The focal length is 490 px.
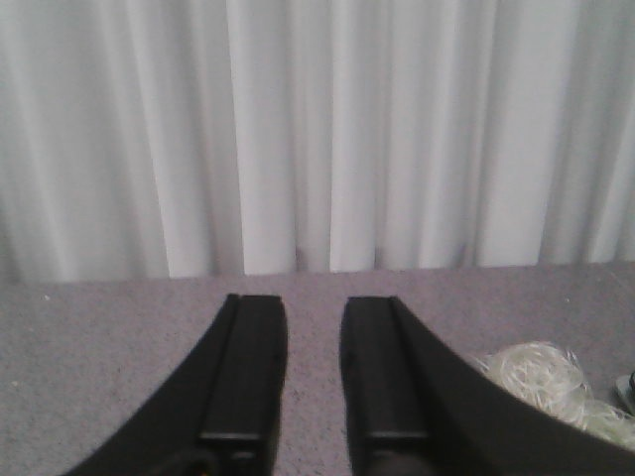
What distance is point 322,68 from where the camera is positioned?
0.643 meters

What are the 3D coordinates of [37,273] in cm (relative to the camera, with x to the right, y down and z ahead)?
(-43.8, 8.9, 76.4)

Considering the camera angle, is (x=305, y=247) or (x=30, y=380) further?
(x=305, y=247)

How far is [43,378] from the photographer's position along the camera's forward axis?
0.557 metres

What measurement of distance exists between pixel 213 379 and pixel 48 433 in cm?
51.1

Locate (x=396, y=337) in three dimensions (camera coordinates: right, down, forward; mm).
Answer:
(16, 24, 97)

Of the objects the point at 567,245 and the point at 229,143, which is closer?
the point at 229,143

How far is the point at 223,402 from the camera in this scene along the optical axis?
7.6 centimetres

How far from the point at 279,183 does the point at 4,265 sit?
0.447m

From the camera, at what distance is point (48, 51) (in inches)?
24.39

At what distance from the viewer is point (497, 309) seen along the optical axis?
2.124 ft

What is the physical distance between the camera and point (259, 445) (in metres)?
0.070

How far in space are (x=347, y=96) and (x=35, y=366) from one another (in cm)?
50.3

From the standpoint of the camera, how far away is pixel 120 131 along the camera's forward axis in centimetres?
67.6

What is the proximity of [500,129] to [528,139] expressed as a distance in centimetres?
3.9

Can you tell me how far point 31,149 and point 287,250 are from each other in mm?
379

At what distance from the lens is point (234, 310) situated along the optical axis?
104 millimetres

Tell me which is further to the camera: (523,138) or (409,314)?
(523,138)

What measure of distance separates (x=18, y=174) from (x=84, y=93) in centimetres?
15.5

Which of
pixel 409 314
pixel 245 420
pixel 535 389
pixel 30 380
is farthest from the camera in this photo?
pixel 30 380

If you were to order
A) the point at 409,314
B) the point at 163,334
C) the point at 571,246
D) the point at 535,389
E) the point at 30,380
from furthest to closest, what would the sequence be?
the point at 571,246
the point at 163,334
the point at 30,380
the point at 535,389
the point at 409,314

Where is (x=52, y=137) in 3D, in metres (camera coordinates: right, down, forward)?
(-0.358, -0.106, 0.660)

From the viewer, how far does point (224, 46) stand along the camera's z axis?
2.073ft
